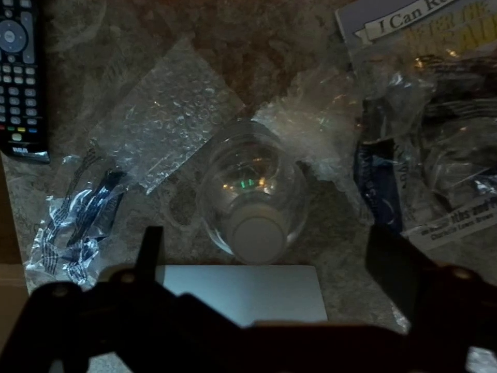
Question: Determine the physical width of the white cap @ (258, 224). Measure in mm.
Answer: 28 millimetres

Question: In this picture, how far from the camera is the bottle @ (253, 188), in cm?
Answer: 20.2 centimetres

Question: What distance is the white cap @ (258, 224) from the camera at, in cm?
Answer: 17.4 centimetres

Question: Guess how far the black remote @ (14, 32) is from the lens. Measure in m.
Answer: 0.321 metres

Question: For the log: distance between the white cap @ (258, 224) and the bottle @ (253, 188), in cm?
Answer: 3.3 centimetres

